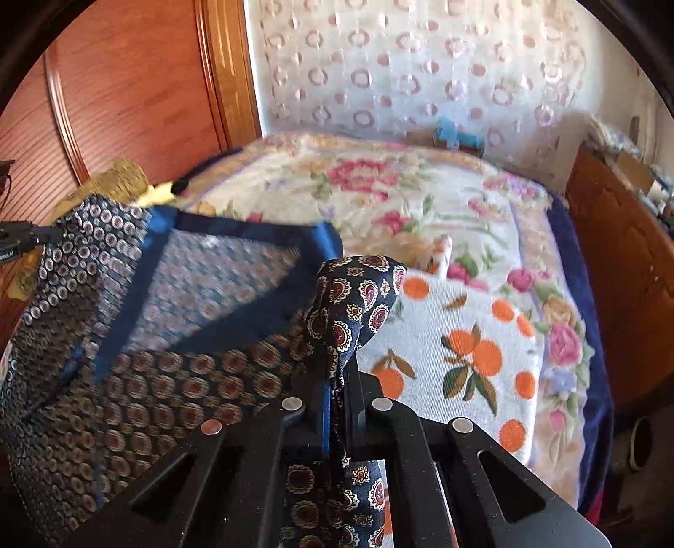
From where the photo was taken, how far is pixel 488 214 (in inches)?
25.96

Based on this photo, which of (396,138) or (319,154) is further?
(396,138)

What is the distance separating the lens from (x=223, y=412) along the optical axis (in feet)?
0.385

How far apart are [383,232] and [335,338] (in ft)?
1.753

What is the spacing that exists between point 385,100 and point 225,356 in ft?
5.845

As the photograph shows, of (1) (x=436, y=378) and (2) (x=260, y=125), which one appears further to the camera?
(2) (x=260, y=125)

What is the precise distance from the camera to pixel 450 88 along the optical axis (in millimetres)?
1134

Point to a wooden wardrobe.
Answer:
[126, 84]

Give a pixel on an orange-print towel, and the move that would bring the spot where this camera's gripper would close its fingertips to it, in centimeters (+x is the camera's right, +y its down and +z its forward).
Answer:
(463, 345), offset (7.3, -0.2, 1.0)

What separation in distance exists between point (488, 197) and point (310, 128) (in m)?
1.480

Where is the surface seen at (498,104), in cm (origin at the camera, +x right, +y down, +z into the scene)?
(97.0, -109.5, 105.3)

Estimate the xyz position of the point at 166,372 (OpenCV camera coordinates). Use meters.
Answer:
(-0.106, 0.053, 0.130)

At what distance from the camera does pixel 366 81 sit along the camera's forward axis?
1292 millimetres

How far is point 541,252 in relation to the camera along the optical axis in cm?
56.0

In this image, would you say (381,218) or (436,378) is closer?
(436,378)

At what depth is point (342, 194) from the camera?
733 millimetres

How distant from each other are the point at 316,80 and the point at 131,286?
186.0 cm

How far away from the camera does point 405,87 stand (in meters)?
1.241

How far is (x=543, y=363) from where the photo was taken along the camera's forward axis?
0.373 meters
